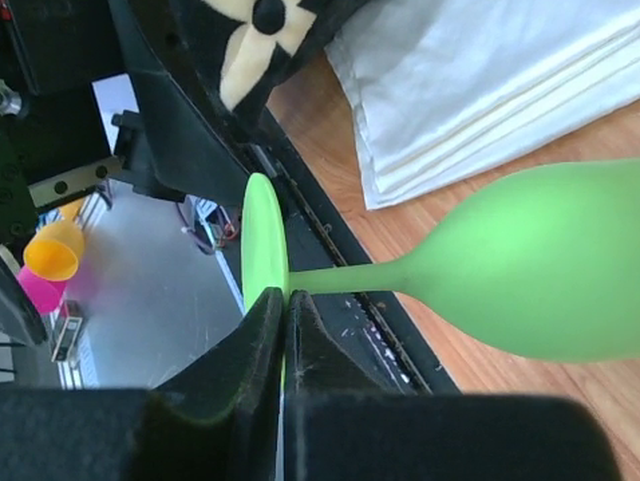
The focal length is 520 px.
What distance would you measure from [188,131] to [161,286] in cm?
51.7

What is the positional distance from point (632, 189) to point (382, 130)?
10.14 inches

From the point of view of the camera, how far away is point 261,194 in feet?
0.581

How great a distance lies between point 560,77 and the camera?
0.336 m

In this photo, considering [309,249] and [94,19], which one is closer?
[94,19]

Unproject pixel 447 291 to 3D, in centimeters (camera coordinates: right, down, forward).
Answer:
(4.5, 1.8, 18.5)

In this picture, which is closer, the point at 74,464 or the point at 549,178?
the point at 74,464

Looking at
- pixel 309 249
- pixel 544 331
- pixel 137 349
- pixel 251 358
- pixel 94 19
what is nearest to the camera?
pixel 251 358

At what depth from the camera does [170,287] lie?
2.203 feet

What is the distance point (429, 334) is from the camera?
1.304ft

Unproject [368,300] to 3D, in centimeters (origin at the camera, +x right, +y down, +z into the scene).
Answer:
(4.2, 5.2, 45.5)

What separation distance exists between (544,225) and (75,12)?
19.4 centimetres

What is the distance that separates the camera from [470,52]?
0.392 meters

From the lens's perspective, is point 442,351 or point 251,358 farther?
point 442,351

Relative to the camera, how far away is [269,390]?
0.260 feet

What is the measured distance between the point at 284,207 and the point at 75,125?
12.48 inches

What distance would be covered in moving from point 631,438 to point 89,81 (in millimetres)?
336

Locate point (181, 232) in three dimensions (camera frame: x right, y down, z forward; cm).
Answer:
(-18.1, -1.1, 67.5)

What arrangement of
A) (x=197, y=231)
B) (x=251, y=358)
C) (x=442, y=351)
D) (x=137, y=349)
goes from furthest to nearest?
1. (x=137, y=349)
2. (x=197, y=231)
3. (x=442, y=351)
4. (x=251, y=358)

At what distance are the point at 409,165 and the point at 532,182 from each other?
22.2 cm

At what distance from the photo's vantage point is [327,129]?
0.510 metres

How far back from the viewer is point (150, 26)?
0.671ft

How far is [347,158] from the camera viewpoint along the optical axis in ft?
1.589
